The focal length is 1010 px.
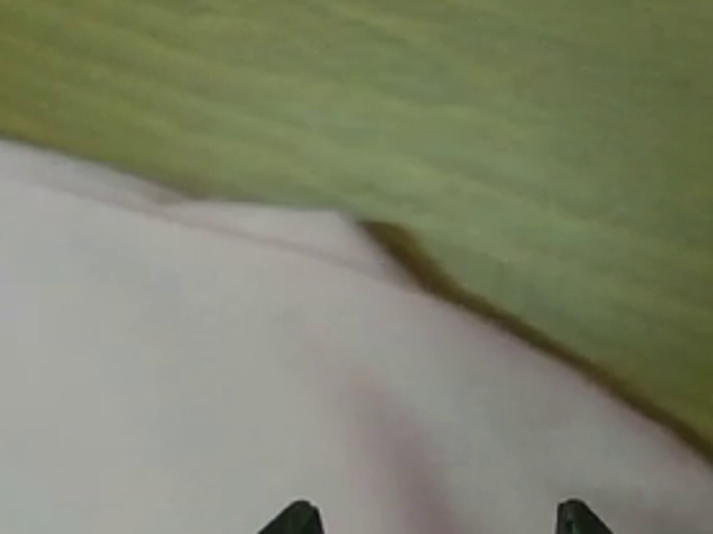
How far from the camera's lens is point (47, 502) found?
26.5cm

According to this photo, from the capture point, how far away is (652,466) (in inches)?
7.65

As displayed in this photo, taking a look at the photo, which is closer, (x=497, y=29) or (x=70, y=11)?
(x=497, y=29)

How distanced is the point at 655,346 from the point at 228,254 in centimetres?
10.1

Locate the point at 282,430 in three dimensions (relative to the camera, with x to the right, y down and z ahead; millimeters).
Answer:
(-17, 38, 234)

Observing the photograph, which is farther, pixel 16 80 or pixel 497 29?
pixel 16 80

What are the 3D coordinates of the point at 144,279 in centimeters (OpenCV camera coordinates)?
(-5.1, 0.4, 25.2)

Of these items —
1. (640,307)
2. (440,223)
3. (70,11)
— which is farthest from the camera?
(70,11)

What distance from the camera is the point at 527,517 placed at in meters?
0.206

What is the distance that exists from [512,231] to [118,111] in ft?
0.345

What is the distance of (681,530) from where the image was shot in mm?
191

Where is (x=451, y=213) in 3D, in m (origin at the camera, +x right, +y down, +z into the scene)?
(0.020, -0.011, 0.216)

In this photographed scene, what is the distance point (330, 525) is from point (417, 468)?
0.085 ft

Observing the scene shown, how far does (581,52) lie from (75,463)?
6.31 inches

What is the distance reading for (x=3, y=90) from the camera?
27.3cm

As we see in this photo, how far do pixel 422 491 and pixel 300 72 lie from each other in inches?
3.82

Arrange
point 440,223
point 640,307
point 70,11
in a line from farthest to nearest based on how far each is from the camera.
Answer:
point 70,11, point 440,223, point 640,307

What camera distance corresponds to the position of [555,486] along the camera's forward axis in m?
0.203

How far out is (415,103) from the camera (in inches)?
8.67

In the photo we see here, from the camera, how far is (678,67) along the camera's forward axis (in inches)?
7.65

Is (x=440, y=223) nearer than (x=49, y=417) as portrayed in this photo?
Yes

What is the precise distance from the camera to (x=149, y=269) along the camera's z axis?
0.825ft
